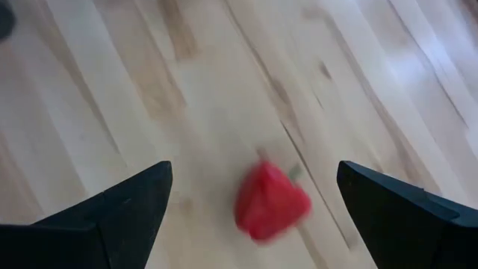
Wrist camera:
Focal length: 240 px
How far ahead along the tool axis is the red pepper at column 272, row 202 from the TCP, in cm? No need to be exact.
~9 centimeters
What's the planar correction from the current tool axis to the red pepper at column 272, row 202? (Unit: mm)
right 20 millimeters; down 79 millimeters
